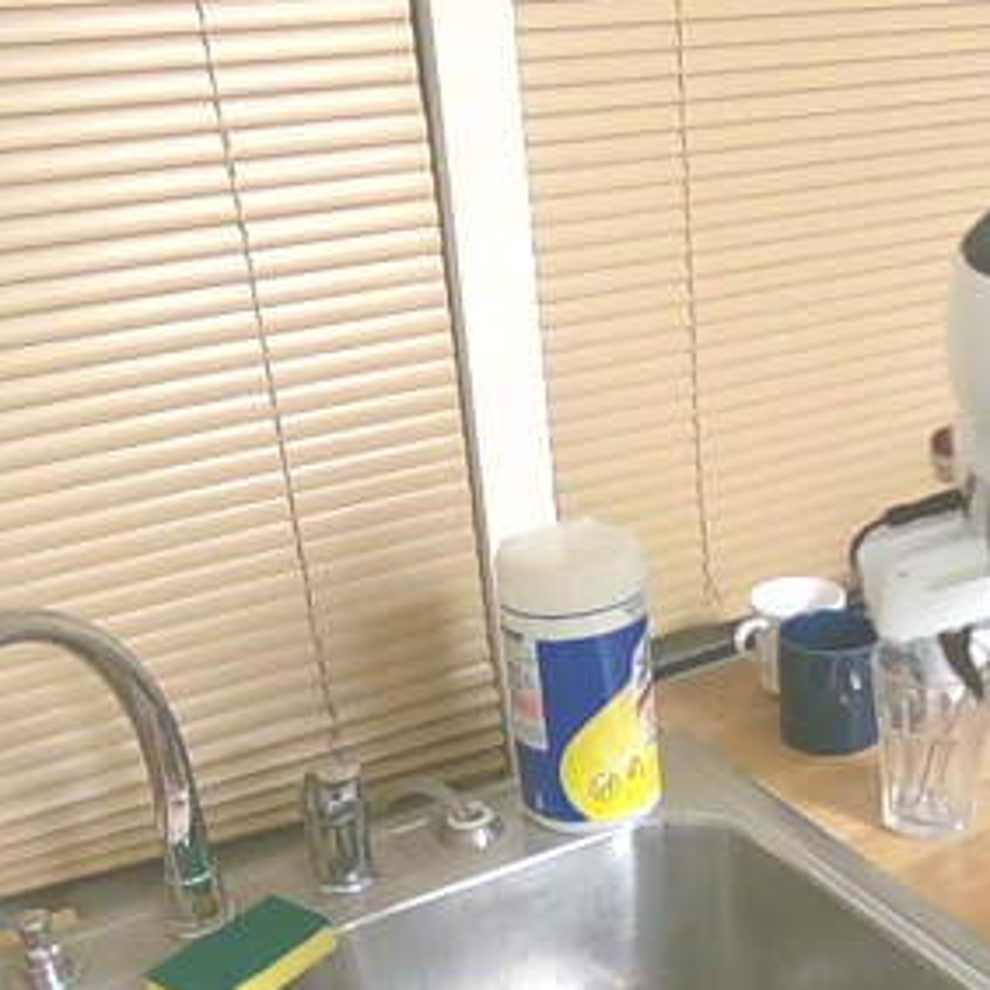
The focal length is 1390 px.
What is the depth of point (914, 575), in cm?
75.0
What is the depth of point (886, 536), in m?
0.744
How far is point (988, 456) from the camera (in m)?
0.678
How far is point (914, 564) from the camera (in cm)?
74.2
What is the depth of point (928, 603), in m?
0.771
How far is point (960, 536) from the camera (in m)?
0.735
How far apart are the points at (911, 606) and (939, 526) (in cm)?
5.2
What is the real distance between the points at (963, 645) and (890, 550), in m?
0.108
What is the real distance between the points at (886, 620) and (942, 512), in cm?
7.5
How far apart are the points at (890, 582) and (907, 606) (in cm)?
2.7
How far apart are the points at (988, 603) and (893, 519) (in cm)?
8.9
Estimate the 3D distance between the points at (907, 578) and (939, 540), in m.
0.028
